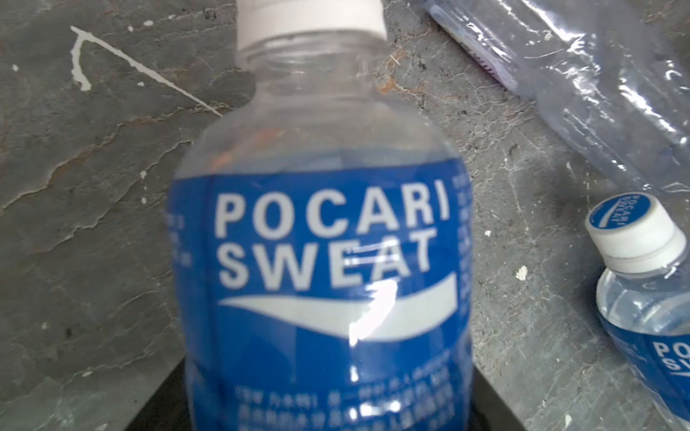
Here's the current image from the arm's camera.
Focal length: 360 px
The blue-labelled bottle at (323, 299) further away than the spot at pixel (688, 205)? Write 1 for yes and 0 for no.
0
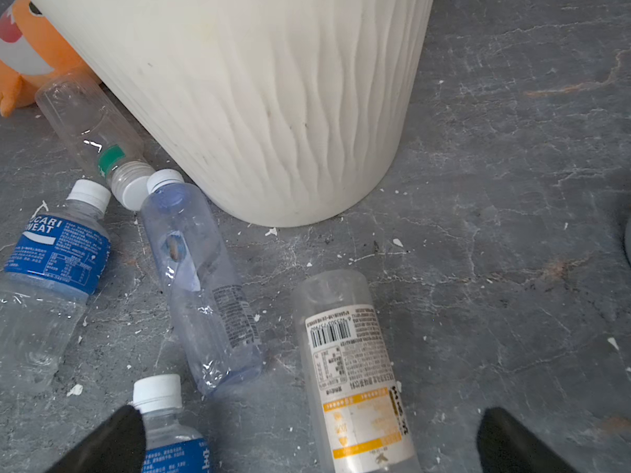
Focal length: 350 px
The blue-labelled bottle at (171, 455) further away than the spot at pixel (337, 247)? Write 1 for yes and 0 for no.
0
